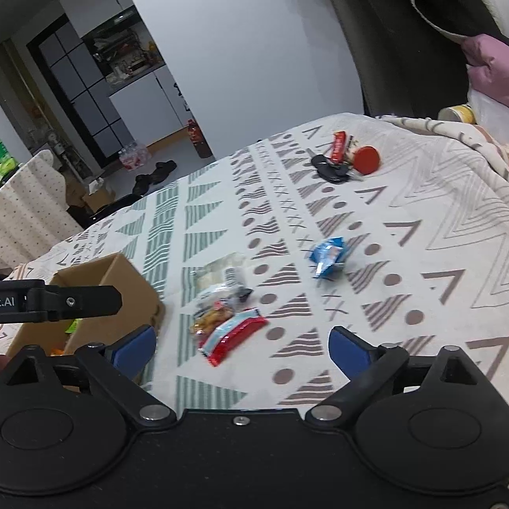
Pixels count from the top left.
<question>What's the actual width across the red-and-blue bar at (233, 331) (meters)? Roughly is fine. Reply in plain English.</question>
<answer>Measured across, the red-and-blue bar at (233, 331) comes to 0.03 meters.</answer>
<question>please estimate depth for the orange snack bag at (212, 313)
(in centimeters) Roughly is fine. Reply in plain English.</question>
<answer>Measured from the camera, the orange snack bag at (212, 313) is 30 centimeters away.</answer>
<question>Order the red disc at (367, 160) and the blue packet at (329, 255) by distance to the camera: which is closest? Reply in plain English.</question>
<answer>Of the red disc at (367, 160) and the blue packet at (329, 255), the camera is closer to the blue packet.</answer>
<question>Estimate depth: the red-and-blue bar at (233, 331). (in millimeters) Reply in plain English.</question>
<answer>The red-and-blue bar at (233, 331) appears at a camera distance of 278 millimeters.</answer>
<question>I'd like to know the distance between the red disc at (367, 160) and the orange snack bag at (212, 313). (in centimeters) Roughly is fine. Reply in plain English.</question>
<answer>The estimated distance from the orange snack bag at (212, 313) to the red disc at (367, 160) is 30 centimeters.</answer>
